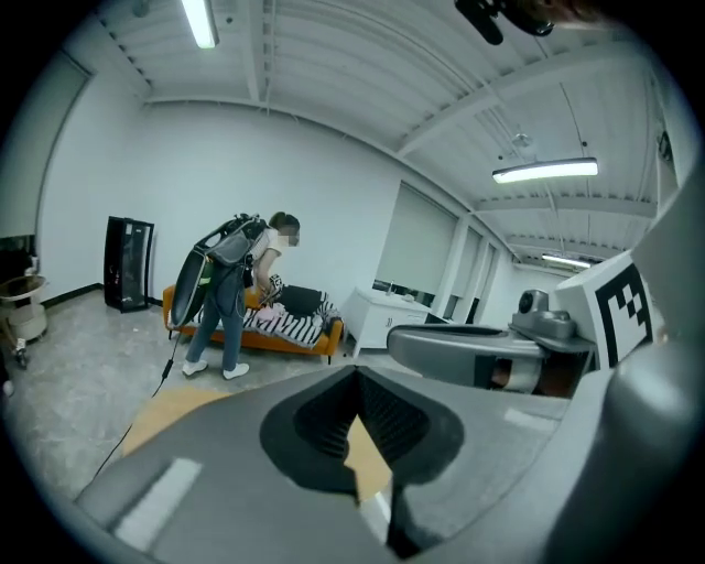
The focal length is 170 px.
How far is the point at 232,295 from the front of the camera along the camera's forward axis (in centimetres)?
87.6

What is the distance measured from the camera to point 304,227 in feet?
6.121

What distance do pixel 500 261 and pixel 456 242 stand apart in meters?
1.866

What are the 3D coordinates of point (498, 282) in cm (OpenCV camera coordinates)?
(370.1, -2.3, 352.5)

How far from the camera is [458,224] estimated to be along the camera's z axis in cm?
283.1

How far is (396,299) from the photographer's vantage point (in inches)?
84.85

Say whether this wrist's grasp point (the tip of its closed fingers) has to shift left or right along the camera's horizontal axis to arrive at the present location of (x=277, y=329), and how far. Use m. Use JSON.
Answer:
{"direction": "left", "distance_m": 0.695}

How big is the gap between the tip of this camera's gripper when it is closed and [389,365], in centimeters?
210.2

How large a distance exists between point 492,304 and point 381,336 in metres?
3.641

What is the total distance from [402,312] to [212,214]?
2.550 metres

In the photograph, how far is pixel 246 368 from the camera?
3.764 feet

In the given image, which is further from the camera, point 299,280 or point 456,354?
point 299,280

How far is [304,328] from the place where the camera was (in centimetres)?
152.1

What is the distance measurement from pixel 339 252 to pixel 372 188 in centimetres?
98.4

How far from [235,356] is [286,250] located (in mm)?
1252

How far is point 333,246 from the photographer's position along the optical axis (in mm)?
2034

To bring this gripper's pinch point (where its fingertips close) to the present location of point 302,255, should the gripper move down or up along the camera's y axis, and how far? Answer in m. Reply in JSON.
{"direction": "up", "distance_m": 0.394}

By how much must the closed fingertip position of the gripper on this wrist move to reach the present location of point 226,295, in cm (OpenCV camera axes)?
(-78.5, 2.1, 74.6)

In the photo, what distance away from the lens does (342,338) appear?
89.55 inches

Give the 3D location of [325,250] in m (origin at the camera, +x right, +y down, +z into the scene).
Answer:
(-0.368, -0.406, 2.011)

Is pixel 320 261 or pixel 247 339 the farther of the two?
pixel 320 261

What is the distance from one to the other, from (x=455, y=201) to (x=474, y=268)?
1575 millimetres

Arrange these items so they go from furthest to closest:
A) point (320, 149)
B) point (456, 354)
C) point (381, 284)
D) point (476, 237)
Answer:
1. point (476, 237)
2. point (381, 284)
3. point (320, 149)
4. point (456, 354)

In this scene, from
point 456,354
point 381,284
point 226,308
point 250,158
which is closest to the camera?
point 456,354

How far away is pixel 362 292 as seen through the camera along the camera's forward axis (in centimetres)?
204.9

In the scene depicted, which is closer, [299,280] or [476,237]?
[299,280]

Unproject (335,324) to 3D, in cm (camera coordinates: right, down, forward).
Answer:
(-18.8, 38.9, 154.0)
